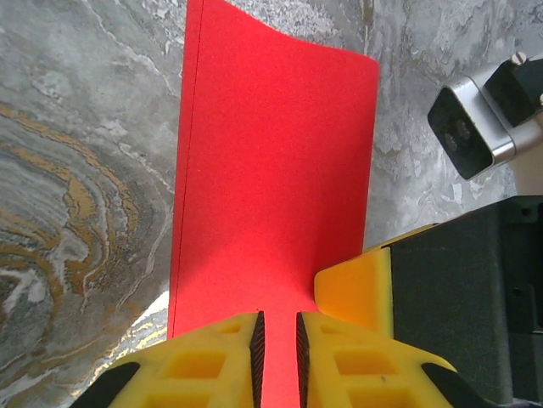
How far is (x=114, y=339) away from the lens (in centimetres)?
9.1

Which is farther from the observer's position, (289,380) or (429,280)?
(289,380)

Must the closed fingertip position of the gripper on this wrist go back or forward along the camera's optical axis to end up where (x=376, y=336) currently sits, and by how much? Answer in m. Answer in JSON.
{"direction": "back", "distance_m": 0.019}

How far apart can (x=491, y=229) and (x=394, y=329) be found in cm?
4.6

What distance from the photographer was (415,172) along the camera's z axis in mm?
234

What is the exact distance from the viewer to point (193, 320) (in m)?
0.110

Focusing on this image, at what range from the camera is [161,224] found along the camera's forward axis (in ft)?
0.321

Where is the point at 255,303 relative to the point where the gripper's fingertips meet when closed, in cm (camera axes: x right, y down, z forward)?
(-0.9, 0.3, 3.7)

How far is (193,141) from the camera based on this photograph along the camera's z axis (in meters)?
0.102

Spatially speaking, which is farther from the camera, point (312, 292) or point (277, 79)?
point (312, 292)

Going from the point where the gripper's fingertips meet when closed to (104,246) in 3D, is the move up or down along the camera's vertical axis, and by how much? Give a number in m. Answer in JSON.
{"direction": "up", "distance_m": 0.024}

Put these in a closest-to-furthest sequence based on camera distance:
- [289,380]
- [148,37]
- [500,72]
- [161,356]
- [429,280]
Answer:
[161,356] → [148,37] → [429,280] → [500,72] → [289,380]

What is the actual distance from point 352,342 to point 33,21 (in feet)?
0.318

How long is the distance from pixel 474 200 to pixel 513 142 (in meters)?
0.270

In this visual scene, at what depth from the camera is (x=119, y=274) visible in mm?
90

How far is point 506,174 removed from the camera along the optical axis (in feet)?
1.630

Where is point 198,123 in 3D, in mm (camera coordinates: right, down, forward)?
(-24, -25, 102)

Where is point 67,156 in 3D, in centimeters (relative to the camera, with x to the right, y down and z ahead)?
(-4.9, -1.1, 7.8)

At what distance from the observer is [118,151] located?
0.086 metres

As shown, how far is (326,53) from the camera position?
14.3 cm

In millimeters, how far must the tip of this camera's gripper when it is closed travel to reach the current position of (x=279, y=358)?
59

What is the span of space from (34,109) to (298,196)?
9.3 centimetres

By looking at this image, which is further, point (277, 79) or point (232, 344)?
point (277, 79)

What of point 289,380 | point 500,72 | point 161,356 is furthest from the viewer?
point 289,380

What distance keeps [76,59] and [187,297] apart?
73mm

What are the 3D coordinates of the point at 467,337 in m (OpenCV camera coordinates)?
(0.061, 0.042, 0.104)

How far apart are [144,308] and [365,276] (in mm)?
73
